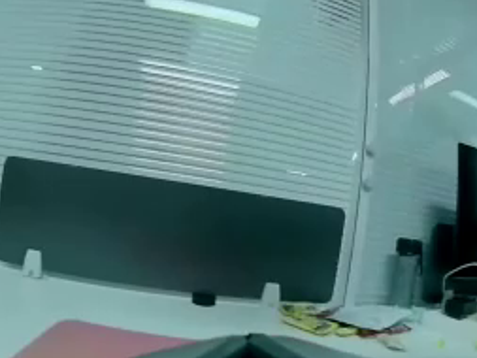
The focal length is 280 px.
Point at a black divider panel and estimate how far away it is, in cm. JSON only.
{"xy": [166, 230], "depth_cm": 58.9}
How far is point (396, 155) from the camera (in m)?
0.74
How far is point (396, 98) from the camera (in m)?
0.75
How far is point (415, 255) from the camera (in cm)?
66.7
